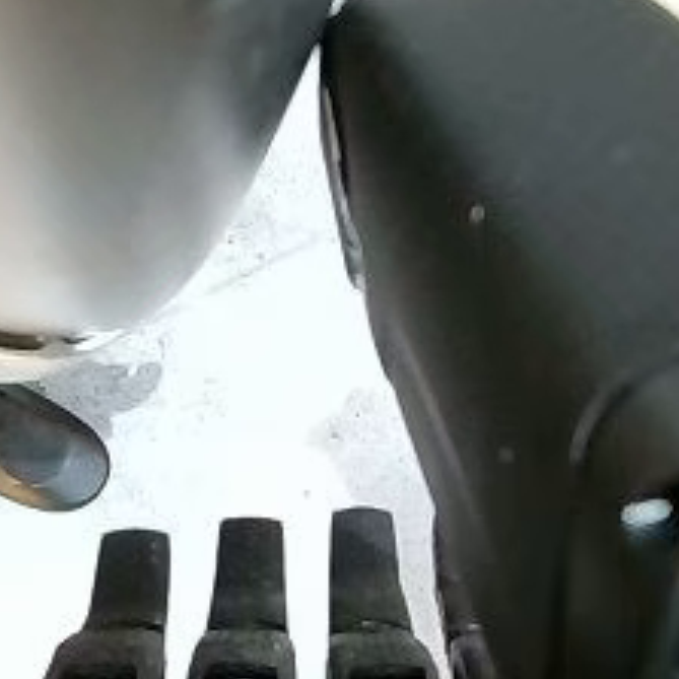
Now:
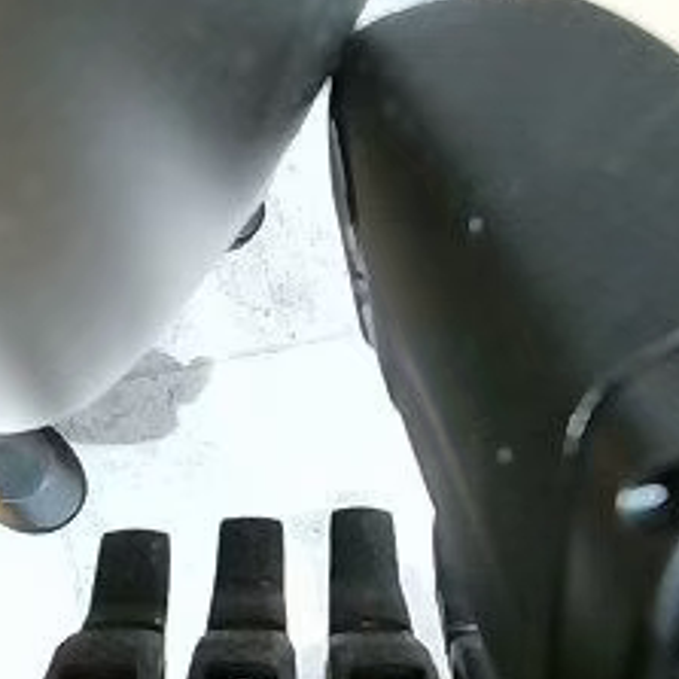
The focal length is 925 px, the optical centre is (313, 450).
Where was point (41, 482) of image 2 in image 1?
[64, 462]
